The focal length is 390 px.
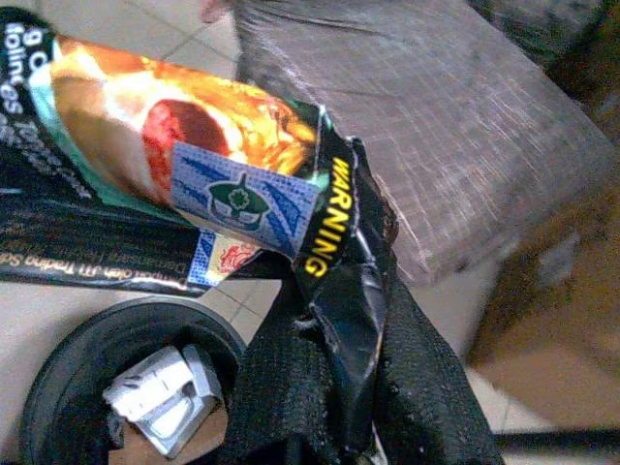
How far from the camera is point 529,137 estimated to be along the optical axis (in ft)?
1.514

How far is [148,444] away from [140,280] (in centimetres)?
58.8

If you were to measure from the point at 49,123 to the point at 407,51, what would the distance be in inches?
19.88

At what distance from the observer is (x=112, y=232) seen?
0.284 feet

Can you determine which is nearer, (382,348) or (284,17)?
(382,348)

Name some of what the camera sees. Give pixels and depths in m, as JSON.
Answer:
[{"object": "flattened snack wrapper", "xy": [184, 184], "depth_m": 0.065}]

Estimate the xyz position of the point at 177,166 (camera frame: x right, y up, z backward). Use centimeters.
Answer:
(-2.1, 1.0, -6.3)

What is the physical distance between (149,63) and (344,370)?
58 millimetres

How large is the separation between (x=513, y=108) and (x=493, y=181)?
0.401ft

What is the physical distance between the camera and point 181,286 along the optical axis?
0.086 metres

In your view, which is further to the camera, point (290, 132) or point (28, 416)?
point (28, 416)

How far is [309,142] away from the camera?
0.064m

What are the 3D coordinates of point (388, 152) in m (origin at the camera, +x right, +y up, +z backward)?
(0.082, 0.078, -0.416)

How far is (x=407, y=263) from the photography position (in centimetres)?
37.6

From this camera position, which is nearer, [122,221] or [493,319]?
[122,221]

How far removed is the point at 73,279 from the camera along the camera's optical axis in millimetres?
85

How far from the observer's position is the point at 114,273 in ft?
0.281

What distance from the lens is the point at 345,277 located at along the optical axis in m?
0.064
